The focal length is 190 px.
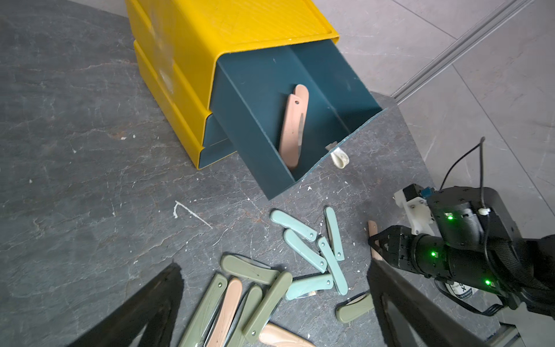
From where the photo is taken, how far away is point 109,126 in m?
0.31

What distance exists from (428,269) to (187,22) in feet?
1.39

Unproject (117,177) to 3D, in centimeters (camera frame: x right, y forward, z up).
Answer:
(-23.3, 28.3, -1.6)

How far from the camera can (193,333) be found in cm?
24.7

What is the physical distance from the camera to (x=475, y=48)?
0.59 metres

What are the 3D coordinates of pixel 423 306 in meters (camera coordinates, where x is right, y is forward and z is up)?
(0.049, 0.065, -0.044)

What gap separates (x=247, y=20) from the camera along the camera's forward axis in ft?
0.62

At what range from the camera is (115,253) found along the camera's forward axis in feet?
0.82

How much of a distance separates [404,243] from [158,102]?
47.2 centimetres

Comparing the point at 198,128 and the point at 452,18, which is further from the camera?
the point at 452,18

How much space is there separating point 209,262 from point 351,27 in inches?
23.81

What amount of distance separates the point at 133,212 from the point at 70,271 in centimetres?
8.1

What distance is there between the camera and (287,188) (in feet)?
0.54

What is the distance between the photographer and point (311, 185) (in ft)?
1.39

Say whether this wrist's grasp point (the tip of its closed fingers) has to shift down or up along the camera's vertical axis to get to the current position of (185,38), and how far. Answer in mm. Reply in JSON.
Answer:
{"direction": "up", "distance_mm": 160}

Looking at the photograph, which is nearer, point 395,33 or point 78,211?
point 78,211

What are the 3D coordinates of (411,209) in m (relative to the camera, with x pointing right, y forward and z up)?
(0.246, 0.354, -0.074)

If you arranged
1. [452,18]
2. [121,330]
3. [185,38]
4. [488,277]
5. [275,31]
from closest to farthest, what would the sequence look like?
[121,330] → [185,38] → [275,31] → [488,277] → [452,18]

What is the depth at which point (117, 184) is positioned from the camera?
28.0 cm

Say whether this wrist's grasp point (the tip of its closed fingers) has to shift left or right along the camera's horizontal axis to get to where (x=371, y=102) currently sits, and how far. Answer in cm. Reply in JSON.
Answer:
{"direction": "right", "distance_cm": 12.8}

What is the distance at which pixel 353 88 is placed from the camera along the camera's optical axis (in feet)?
0.89

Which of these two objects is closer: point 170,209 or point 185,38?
point 185,38

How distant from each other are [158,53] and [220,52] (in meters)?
0.14

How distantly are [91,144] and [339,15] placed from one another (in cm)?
57.0

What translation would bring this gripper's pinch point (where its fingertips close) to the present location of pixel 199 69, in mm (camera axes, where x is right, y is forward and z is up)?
(-72, 87, 135)

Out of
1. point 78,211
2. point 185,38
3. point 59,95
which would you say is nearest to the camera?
point 185,38

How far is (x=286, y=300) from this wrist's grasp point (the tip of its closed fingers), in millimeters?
266
